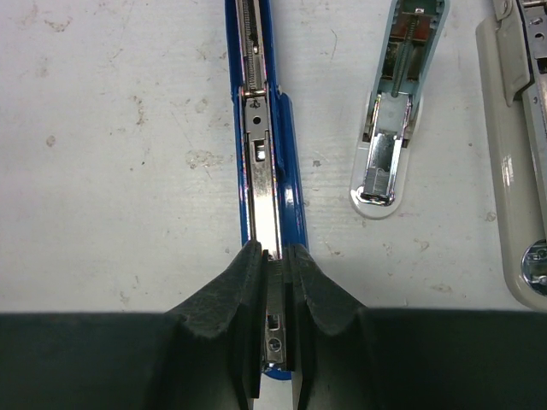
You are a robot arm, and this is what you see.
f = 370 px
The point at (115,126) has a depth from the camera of 22.8 cm.
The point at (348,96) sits 20.6 cm from the camera.
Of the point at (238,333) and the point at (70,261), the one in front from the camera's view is the point at (238,333).
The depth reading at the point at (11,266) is 23.0 cm.
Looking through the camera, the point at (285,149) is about 19.4 cm away.
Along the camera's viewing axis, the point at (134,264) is 21.7 cm out.
